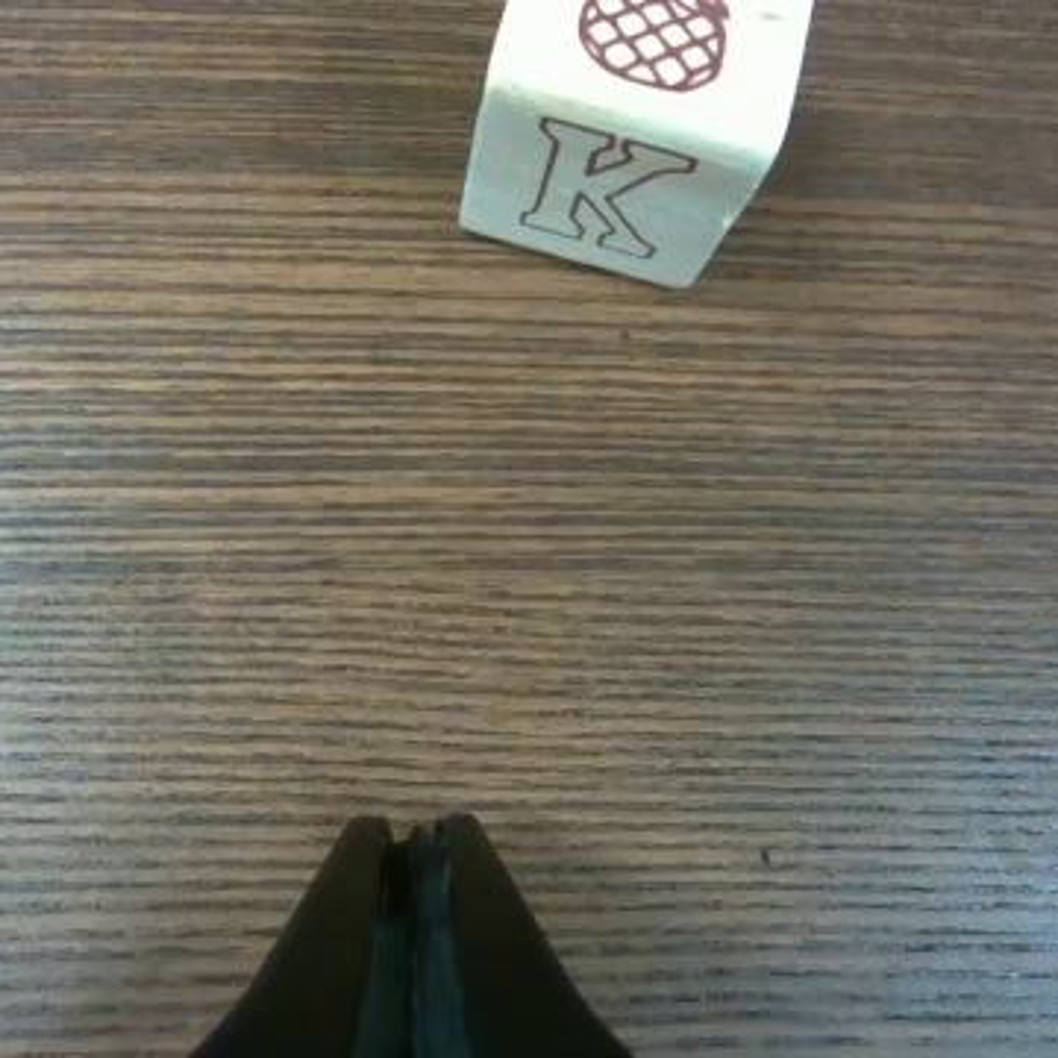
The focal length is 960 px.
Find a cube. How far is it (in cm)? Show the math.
Location: (642, 86)
Edges: (487, 92), (778, 150)
Size in pixels = sqrt((778 - 487)^2 + (150 - 92)^2) = 297 px
True size ≈ 3.0 cm
Depth = focal length * true size / size in pixels = 960 * 3.0 / 297 = 9.7 cm
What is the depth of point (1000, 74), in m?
0.13
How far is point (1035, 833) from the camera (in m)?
0.11
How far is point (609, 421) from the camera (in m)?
0.12
